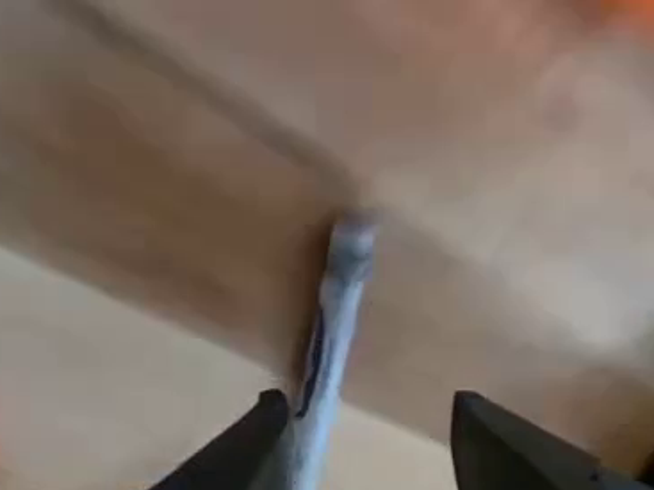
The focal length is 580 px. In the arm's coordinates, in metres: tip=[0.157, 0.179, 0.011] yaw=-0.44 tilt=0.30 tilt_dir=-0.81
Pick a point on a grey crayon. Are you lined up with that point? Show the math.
Grey crayon: at (319, 398)
Spot straight below the gripper: (342, 348)
Offset right in the picture ≈ -0.005 m
Offset up in the picture ≈ -0.012 m
Picture right, in the arm's axes = (cos(yaw), sin(yaw)) = (cos(-0.44), sin(-0.44)) = (0.905, -0.426)
Picture up, in the arm's axes = (-sin(yaw), cos(yaw)) = (0.426, 0.905)
Move = offset right · picture right + offset up · picture up = -0.005 · (0.905, -0.426) + (-0.012) · (0.426, 0.905) = (-0.010, -0.009) m
Goal = tip + move = (0.157, 0.179) + (-0.010, -0.009) = (0.147, 0.170) m
Length of the move = √((-0.010)² + (-0.009)²) = 0.013 m
Lined up (within 0.02 m)? 0.013 < 0.02, so yes
